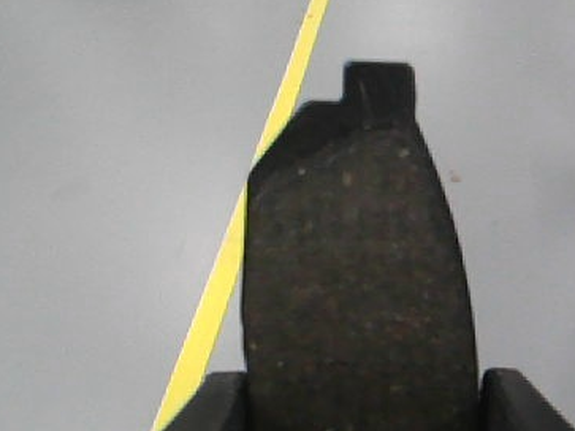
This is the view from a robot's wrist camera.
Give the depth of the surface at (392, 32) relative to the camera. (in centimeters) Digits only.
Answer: 239
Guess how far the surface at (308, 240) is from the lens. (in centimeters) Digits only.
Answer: 16
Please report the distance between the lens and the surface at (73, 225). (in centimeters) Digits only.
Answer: 176
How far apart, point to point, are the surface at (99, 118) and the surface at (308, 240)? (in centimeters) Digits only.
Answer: 201
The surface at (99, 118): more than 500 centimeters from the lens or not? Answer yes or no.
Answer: No.
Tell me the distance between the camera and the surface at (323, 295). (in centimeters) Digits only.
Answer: 16
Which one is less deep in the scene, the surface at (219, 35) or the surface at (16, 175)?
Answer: surface at (16, 175)
